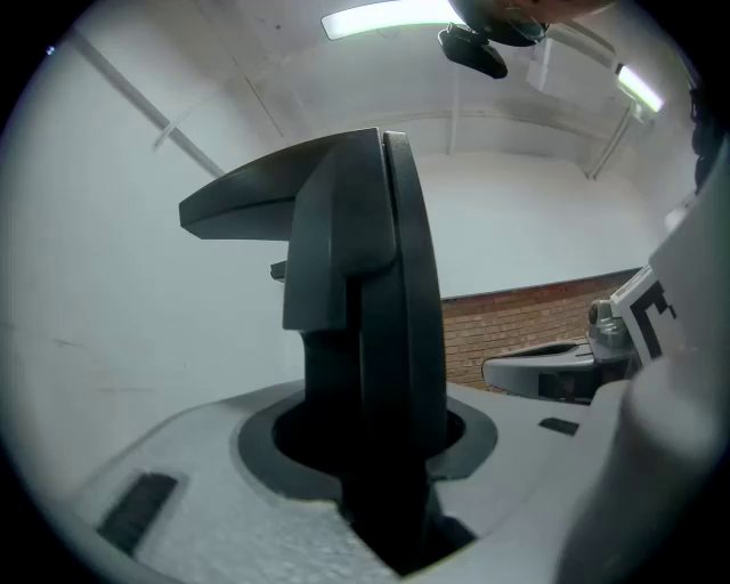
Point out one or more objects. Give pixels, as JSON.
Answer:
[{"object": "telephone", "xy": [366, 319]}]

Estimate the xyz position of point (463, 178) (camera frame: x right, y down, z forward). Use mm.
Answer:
(1028, -1168, 1465)

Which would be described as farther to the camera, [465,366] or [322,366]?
[465,366]

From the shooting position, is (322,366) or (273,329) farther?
(273,329)

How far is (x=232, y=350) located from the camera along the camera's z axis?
849 millimetres

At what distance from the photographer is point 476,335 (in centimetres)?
119.1

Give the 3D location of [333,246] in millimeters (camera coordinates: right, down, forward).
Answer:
(-12, -17, 66)

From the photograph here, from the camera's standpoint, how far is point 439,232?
1379mm

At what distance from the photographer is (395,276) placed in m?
0.062

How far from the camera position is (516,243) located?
116.8 centimetres

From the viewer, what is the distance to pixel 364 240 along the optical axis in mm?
64

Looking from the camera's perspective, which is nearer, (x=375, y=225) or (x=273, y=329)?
(x=375, y=225)

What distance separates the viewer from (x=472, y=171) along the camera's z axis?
1.459 m

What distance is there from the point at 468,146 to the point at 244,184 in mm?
2475

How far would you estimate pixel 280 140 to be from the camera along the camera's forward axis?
1308 millimetres

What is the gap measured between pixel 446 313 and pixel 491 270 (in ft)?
1.624

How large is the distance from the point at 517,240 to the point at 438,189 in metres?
0.880

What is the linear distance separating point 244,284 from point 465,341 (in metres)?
1.673
